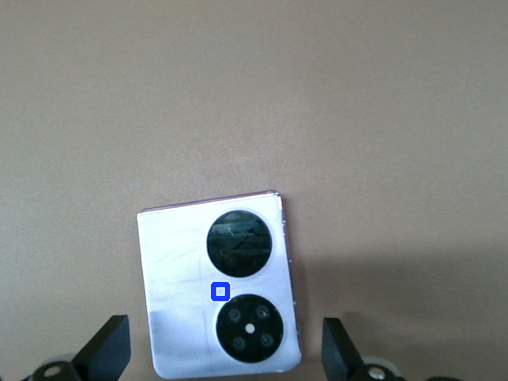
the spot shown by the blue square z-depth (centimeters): 16.2
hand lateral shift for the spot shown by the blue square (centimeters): 0.4 to the left
